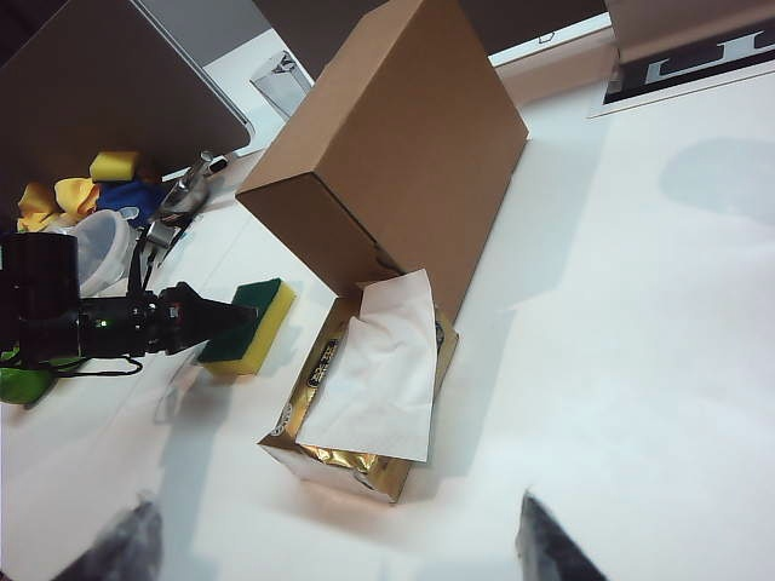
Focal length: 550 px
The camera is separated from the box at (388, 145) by 38.5 cm.
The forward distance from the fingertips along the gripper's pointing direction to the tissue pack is 20.4 cm.
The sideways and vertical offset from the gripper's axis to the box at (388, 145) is 0.2 cm to the left and 3.4 cm down.
